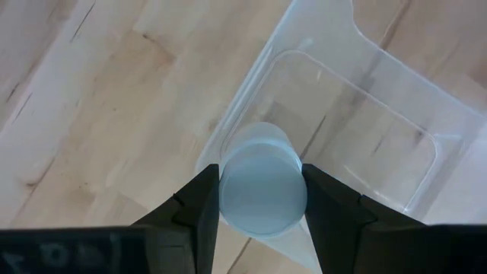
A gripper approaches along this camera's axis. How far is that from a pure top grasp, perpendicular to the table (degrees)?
6°

